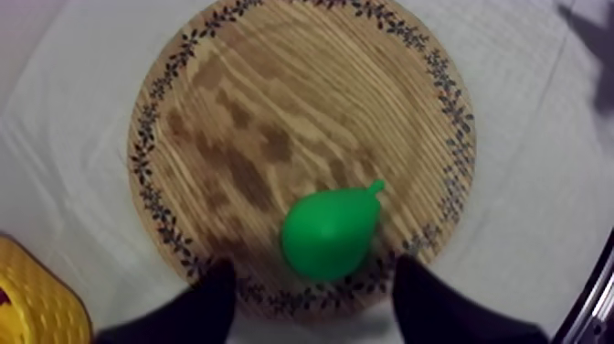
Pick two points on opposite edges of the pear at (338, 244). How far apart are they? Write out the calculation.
True size: about 6.9 cm
Edge pixels: (327, 191), (345, 276)
Apparent size = sqrt((345 - 327)^2 + (276 - 191)^2) = 87 px
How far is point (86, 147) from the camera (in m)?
0.352
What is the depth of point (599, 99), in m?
0.281
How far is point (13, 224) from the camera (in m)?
0.359
